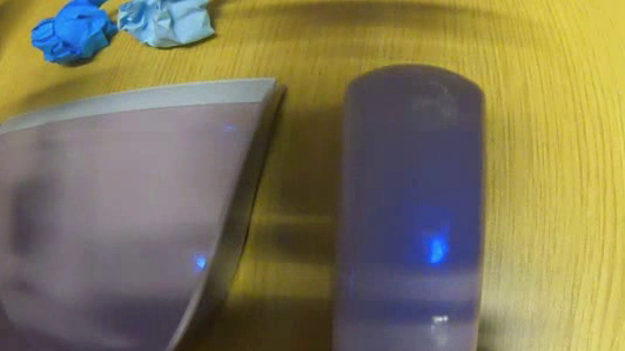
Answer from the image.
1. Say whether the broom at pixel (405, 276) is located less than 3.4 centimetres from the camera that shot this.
No.
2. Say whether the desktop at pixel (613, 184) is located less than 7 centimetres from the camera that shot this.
No.
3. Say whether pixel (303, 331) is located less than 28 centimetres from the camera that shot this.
Yes.
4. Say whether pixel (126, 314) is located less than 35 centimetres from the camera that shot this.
Yes.
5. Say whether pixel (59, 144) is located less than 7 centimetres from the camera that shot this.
No.
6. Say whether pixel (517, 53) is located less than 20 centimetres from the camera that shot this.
Yes.
